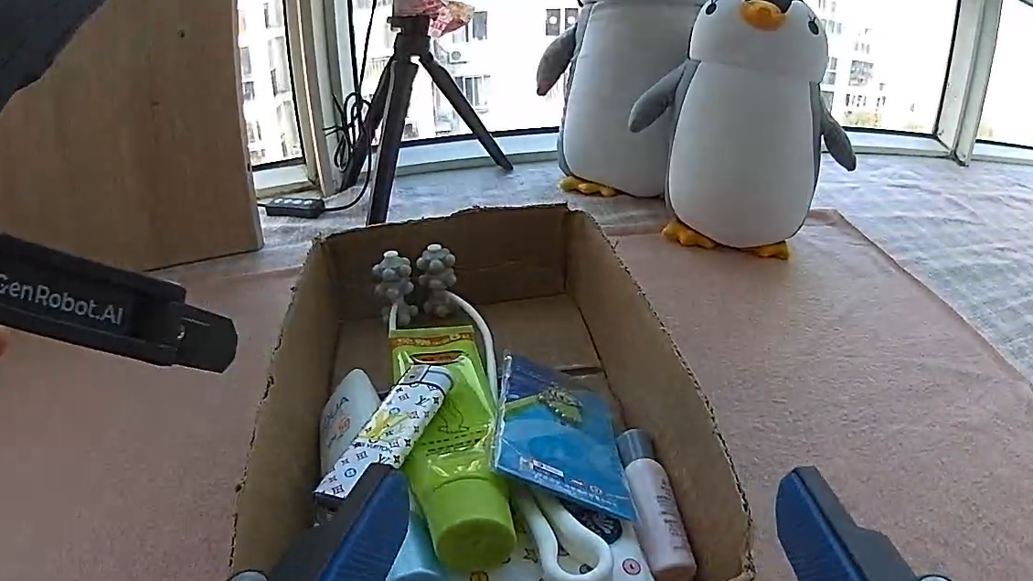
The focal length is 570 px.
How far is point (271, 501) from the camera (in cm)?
17.3
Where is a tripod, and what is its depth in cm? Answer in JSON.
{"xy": [411, 47], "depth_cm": 41.4}
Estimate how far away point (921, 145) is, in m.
0.71
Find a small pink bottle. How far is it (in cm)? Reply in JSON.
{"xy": [660, 526], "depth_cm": 19.5}
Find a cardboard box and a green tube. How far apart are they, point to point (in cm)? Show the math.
Cardboard box: pixel (543, 274), depth ≈ 35.0 cm
Green tube: pixel (462, 497), depth ≈ 16.8 cm
Gap across the image ≈ 8.3 cm
Depth gap = 35.0 − 16.8 = 18.2 cm
Straight-line distance = √(gap across the image² + depth gap²) = √(8.3² + 18.2²) = 20.0 cm
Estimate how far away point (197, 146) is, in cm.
36.8
